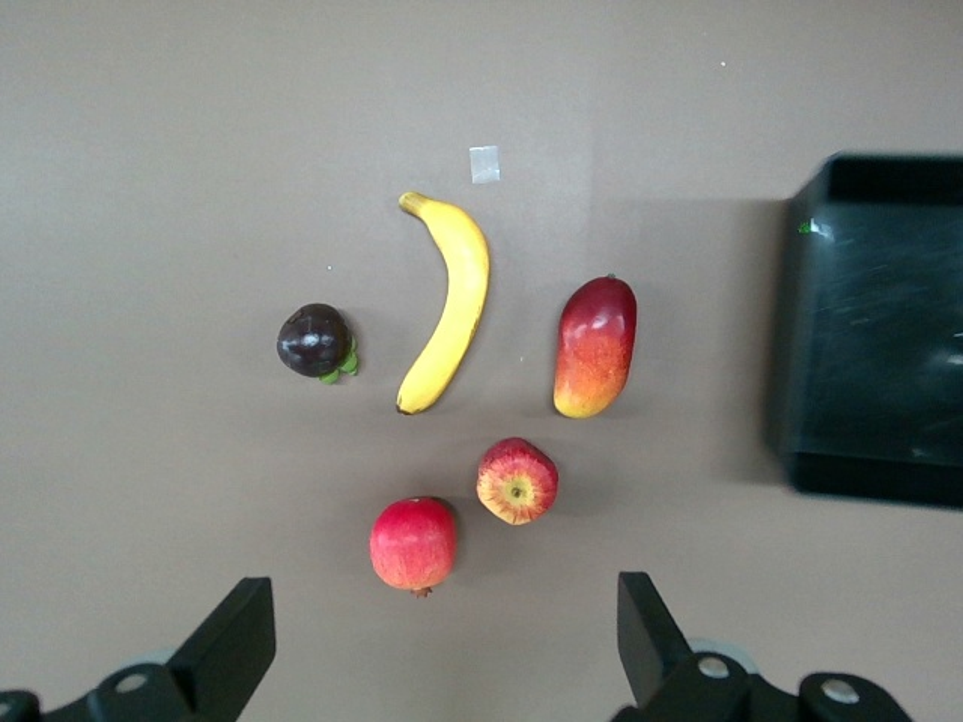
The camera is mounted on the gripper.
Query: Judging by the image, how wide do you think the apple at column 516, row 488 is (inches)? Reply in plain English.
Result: The apple at column 516, row 488 measures 2.7 in across.
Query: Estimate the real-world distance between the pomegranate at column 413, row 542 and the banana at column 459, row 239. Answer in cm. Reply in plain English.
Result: The distance of the pomegranate at column 413, row 542 from the banana at column 459, row 239 is about 25.6 cm.
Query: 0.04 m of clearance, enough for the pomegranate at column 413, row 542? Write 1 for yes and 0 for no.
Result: 0
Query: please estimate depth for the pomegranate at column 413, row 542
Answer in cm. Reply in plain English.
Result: The pomegranate at column 413, row 542 is at a depth of 48.9 cm.
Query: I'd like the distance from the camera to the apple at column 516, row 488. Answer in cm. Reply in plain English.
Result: The apple at column 516, row 488 sits 48.3 cm from the camera.
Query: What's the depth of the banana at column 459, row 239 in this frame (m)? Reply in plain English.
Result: From the lens, the banana at column 459, row 239 is about 0.485 m away.
